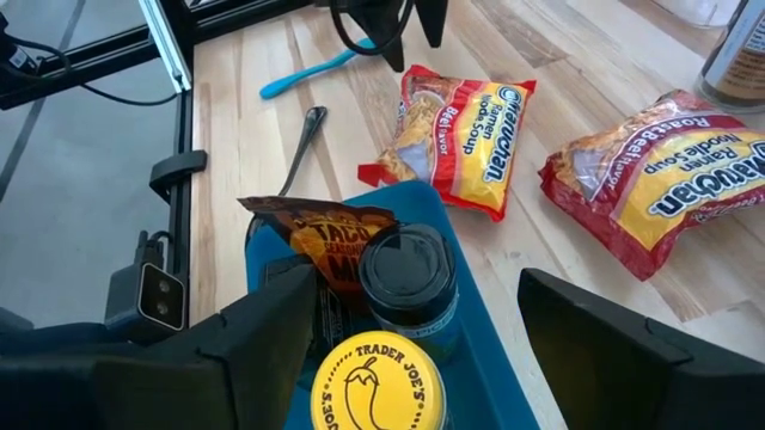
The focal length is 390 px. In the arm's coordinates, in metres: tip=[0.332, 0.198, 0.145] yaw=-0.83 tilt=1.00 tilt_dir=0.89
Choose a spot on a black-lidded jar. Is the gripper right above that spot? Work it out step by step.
Black-lidded jar: at (410, 281)
Spot straight below the gripper: (456, 395)
Error right in the picture ≈ -0.010 m
Error up in the picture ≈ 0.027 m
Picture right, in the arm's axes = (cos(yaw), sin(yaw)) = (cos(-0.83), sin(-0.83)) = (0.675, -0.738)
Picture up, in the arm's axes = (-sin(yaw), cos(yaw)) = (0.738, 0.675)
Move = error right × picture right + error up × picture up = -0.010 × (0.675, -0.738) + 0.027 × (0.738, 0.675) = (0.013, 0.026) m
Goal = tip + move = (0.332, 0.198) + (0.013, 0.026) = (0.345, 0.224) m
Length of the move = √(0.013² + 0.026²) = 0.029 m
Lined up (within 0.02 m)? 0.029 ≥ 0.02, so no
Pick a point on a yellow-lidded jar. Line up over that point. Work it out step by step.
Yellow-lidded jar: at (377, 382)
Spot straight below the gripper: (456, 395)
Error right in the picture ≈ -0.023 m
Error up in the picture ≈ -0.015 m, ignoring height (the point only appears above the landing spot because of the viewpoint)
Picture right, in the arm's axes = (cos(yaw), sin(yaw)) = (cos(-0.83), sin(-0.83)) = (0.675, -0.738)
Picture up, in the arm's axes = (-sin(yaw), cos(yaw)) = (0.738, 0.675)
Move = error right × picture right + error up × picture up = -0.023 × (0.675, -0.738) + (-0.015) × (0.738, 0.675) = (-0.027, 0.007) m
Goal = tip + move = (0.332, 0.198) + (-0.027, 0.007) = (0.305, 0.205) m
Length of the move = √((-0.027)² + 0.007²) = 0.028 m
Lined up already (within 0.02 m)? 0.028 ≥ 0.02, so no
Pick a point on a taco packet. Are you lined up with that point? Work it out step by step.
Taco packet: at (317, 233)
Spot straight below the gripper: (456, 395)
Error right in the picture ≈ -0.062 m
Error up in the picture ≈ 0.067 m
Picture right, in the arm's axes = (cos(yaw), sin(yaw)) = (cos(-0.83), sin(-0.83)) = (0.675, -0.738)
Picture up, in the arm's axes = (-sin(yaw), cos(yaw)) = (0.738, 0.675)
Move = error right × picture right + error up × picture up = -0.062 × (0.675, -0.738) + 0.067 × (0.738, 0.675) = (0.008, 0.091) m
Goal = tip + move = (0.332, 0.198) + (0.008, 0.091) = (0.340, 0.289) m
Length of the move = √(0.008² + 0.091²) = 0.091 m
Lined up (within 0.02 m)? 0.091 ≥ 0.02, so no
